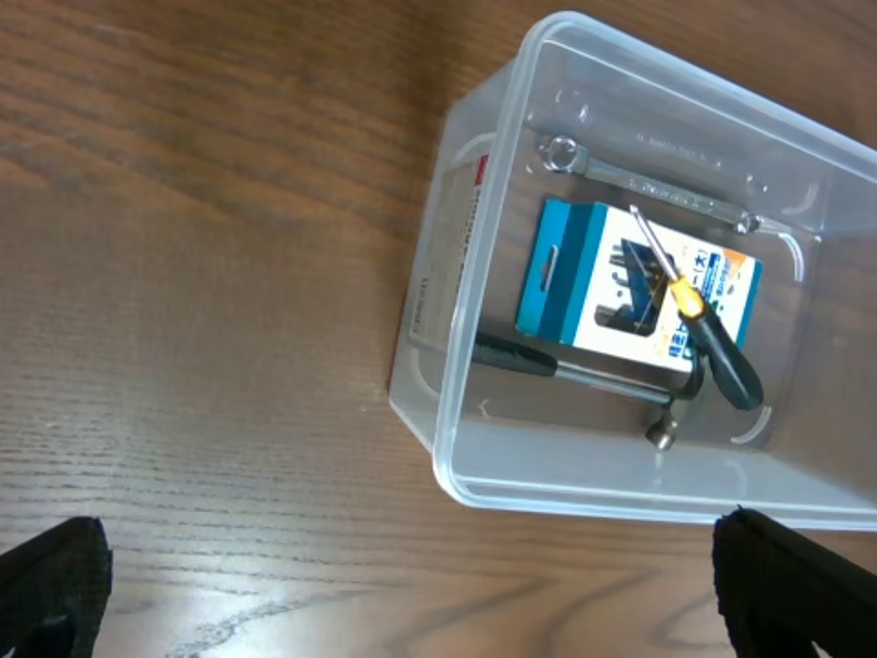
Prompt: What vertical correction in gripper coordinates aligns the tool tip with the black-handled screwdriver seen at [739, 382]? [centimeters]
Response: down: 10.6

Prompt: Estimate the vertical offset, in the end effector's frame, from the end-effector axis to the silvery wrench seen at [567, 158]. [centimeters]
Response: up: 1.3

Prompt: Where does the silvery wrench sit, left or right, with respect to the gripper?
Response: right

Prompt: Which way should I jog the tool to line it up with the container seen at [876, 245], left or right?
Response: right

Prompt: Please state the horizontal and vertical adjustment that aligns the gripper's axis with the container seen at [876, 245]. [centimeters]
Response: right: 28.2, down: 4.4

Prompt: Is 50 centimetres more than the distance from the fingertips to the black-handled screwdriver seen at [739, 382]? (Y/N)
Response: Y

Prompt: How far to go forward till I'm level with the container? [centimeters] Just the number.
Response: 28.9

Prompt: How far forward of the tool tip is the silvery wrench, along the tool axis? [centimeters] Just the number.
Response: 26.8

